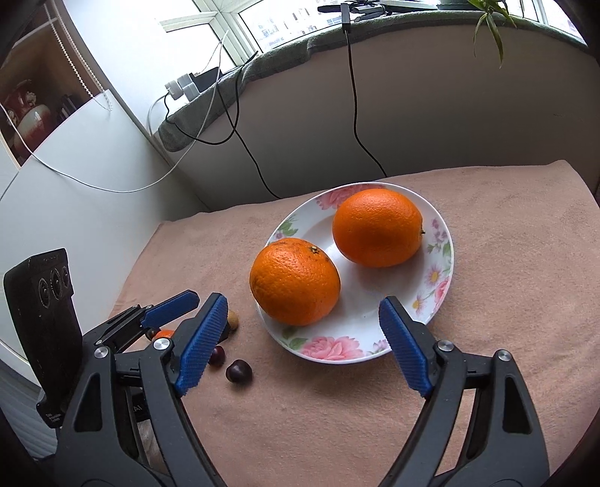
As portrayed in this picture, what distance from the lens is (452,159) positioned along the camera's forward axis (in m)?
0.341

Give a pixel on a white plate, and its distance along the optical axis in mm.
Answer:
(437,262), 155 mm

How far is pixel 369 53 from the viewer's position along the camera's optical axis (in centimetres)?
24.9

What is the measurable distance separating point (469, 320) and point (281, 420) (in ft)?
0.558

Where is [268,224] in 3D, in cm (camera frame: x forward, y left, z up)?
(31.5, 4.5, 1.6)

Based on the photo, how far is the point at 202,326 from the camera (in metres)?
0.084

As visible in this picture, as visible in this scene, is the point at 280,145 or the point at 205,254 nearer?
the point at 205,254

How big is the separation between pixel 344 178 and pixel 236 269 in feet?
0.914

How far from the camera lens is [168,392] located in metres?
0.047

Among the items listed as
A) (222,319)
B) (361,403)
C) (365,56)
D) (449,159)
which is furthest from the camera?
(449,159)

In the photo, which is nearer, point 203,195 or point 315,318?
point 315,318

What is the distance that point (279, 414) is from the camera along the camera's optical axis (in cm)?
14.9

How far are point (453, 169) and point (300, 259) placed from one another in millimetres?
220

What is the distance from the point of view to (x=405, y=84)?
0.271m

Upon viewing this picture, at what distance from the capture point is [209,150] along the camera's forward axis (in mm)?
470

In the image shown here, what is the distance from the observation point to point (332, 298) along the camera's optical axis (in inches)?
6.54

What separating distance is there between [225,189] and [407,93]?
0.468m

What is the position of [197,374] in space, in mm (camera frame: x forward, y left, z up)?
(70, 40, -53)
